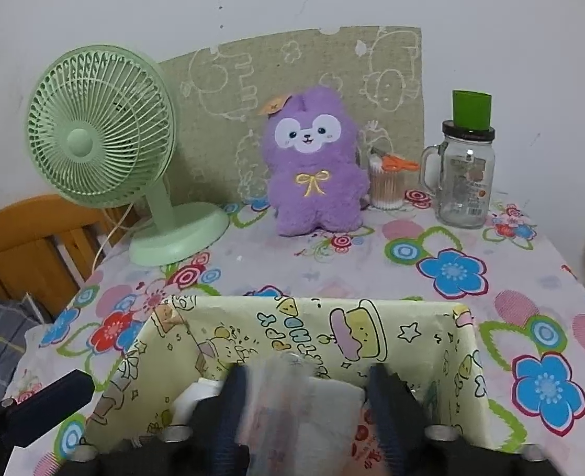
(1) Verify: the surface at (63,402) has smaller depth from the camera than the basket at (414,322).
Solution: yes
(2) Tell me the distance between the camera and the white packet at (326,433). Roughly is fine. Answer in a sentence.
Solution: The white packet at (326,433) appears at a camera distance of 134 millimeters.
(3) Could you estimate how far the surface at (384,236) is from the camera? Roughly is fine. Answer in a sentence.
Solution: The surface at (384,236) has a depth from the camera of 408 millimeters.
